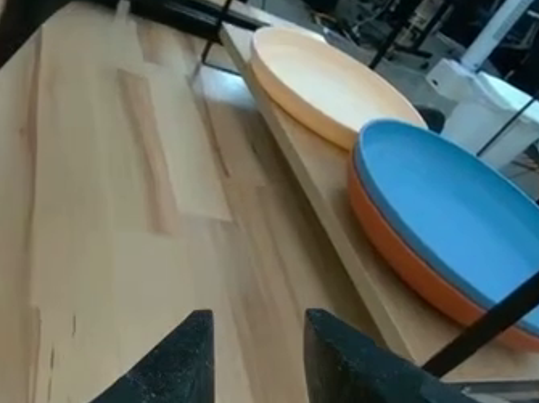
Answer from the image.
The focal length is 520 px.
Seen from the wrist camera, the rust-orange plate seen at [430, 281] is offset from the fingertips by 11 cm to the right.
Along the tool axis, the rust-orange plate seen at [430, 281] sits beyond the tool tip by 16 cm.
